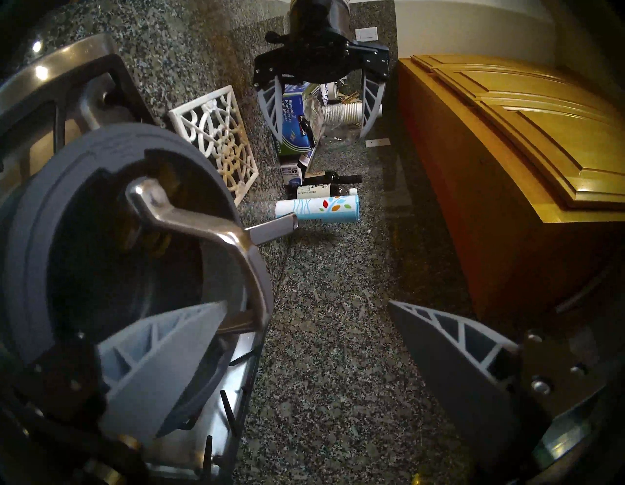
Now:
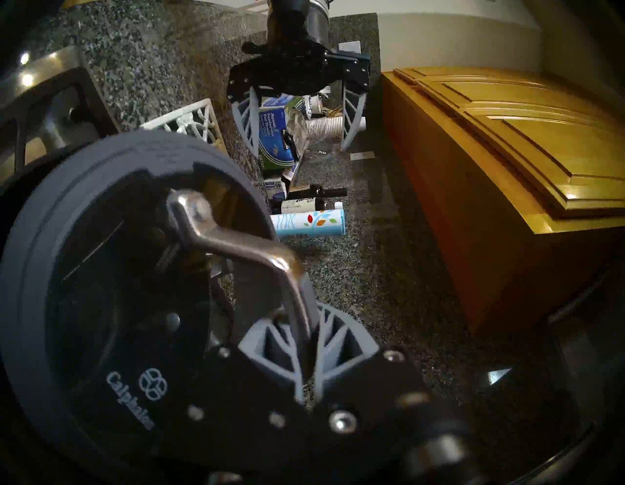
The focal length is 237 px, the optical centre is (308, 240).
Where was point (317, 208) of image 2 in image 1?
[331, 194]
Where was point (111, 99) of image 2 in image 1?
[141, 86]
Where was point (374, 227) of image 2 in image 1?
[387, 214]
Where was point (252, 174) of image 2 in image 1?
[270, 159]
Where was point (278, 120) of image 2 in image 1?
[296, 106]
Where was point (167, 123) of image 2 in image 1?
[193, 109]
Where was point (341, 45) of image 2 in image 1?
[358, 31]
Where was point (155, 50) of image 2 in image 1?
[180, 39]
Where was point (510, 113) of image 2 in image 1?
[525, 105]
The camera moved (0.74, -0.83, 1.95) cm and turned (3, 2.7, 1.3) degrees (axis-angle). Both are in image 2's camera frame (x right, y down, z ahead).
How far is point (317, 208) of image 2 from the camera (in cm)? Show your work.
Same point in image 1: (331, 194)
Lens distortion: small
Corrected for the turn = (331, 194) rotated by (-3, -2.7, -1.3) degrees = (319, 207)
Parallax in x = 319 − 317 = 2 px, too small to triangulate
Depth ≈ 68.0 cm
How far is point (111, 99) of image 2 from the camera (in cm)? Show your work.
Same point in image 1: (141, 86)
Lens distortion: too large to triangulate
Depth ≈ 20.5 cm
